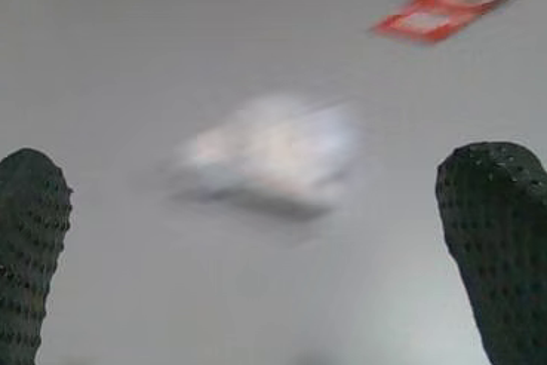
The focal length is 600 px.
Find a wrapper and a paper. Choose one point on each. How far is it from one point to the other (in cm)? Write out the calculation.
Wrapper: at (449, 3), depth ≈ 44.0 cm
Paper: at (272, 150), depth ≈ 24.3 cm
Offset in the image plane ≈ 18.8 cm
Depth offset = 44.0 - 24.3 = 19.7 cm
Straight-line distance = √(offset in the image plane² + depth offset²) = √(18.8² + 19.7²) = 27.2 cm
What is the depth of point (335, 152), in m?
0.252
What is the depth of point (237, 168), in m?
0.241
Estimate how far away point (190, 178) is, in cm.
26.6
